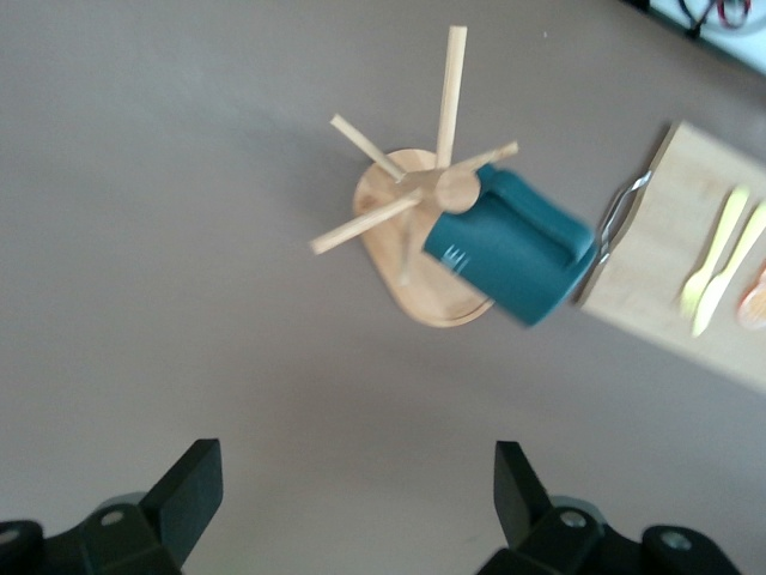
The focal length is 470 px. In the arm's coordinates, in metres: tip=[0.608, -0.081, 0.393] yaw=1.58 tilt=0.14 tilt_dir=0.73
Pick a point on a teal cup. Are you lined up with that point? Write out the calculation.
Teal cup: at (515, 246)
Spot straight below the gripper: (347, 282)
Error right in the image ≈ 0.108 m
Error up in the image ≈ 0.063 m
Image right, in the arm's axes = (cos(yaw), sin(yaw)) = (cos(1.58), sin(1.58)) = (-0.009, 1.000)
Image up, in the arm's axes = (-sin(yaw), cos(yaw)) = (-1.000, -0.009)
Move = error right × image right + error up × image up = 0.108 × (-0.009, 1.000) + 0.063 × (-1.000, -0.009) = (-0.064, 0.107) m
Target = tip + move = (0.608, -0.081) + (-0.064, 0.107) = (0.544, 0.026) m
Length of the move = √((-0.064)² + 0.107²) = 0.125 m
Lined up (within 0.02 m)? 0.125 ≥ 0.02, so no
